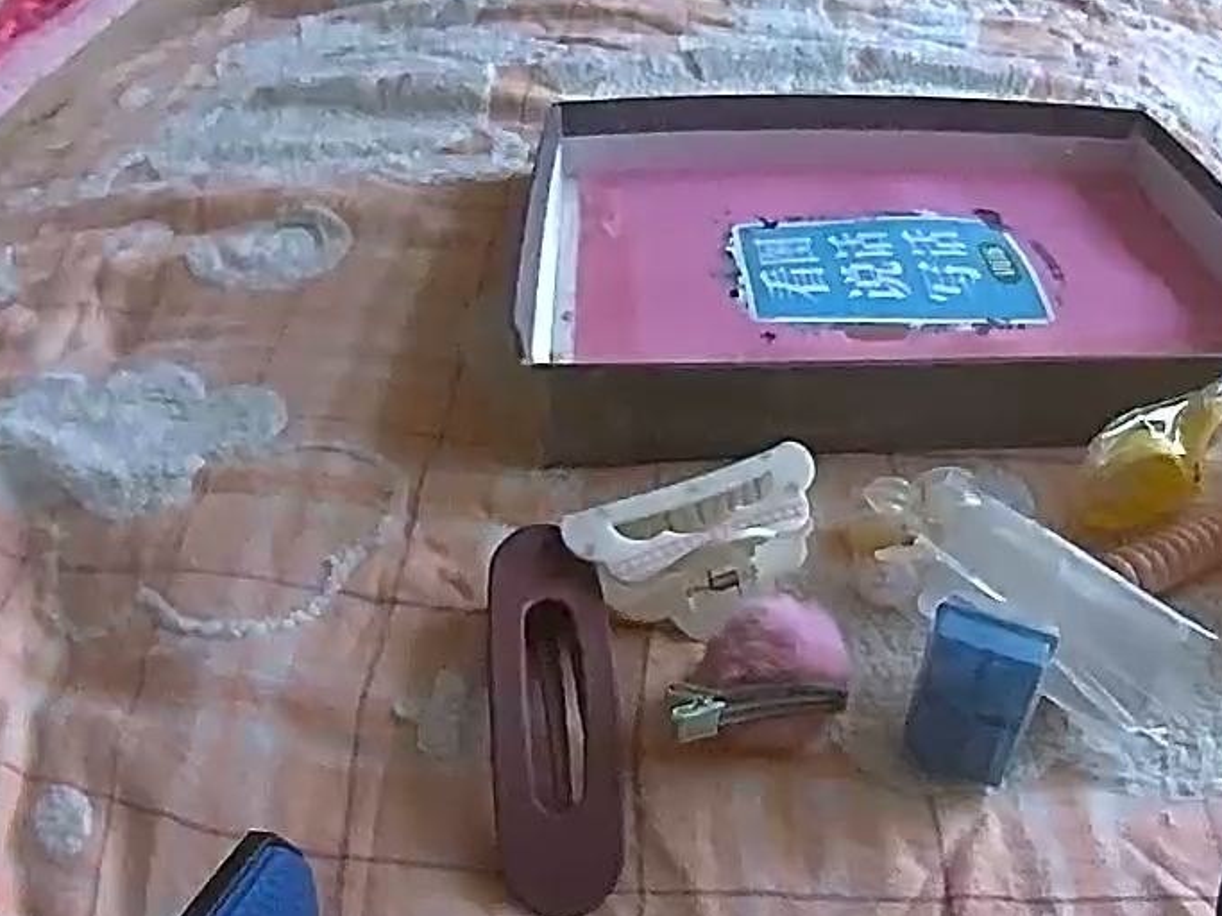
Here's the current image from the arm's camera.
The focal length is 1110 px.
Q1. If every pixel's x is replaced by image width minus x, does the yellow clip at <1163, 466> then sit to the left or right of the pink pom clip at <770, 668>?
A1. Left.

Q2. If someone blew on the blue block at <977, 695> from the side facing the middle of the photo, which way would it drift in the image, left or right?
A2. Right.

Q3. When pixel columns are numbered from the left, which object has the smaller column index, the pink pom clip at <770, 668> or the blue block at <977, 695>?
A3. The pink pom clip.

